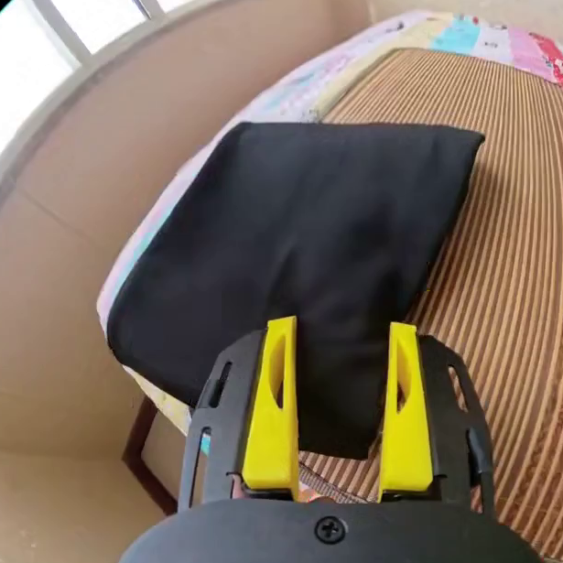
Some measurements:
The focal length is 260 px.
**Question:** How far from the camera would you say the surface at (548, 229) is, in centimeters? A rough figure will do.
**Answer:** 13 centimeters

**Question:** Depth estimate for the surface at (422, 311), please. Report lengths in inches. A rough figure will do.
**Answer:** 6 inches

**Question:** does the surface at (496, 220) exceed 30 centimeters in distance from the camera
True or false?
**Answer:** false

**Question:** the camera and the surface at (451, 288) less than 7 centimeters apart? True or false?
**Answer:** false

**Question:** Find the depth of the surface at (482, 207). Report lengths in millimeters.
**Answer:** 160 millimeters

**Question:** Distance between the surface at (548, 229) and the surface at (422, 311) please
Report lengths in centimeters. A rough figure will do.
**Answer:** 13 centimeters

